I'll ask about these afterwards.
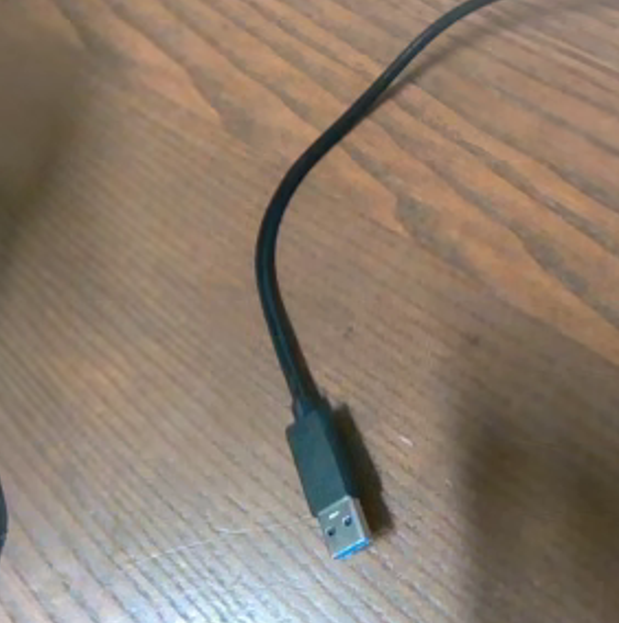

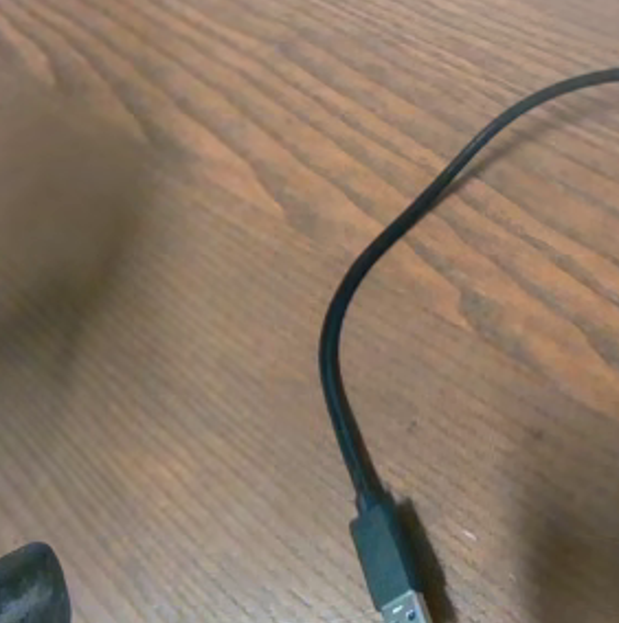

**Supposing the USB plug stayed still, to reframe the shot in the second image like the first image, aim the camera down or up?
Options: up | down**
down

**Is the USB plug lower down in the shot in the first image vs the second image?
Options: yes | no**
no

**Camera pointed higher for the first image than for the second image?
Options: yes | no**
no

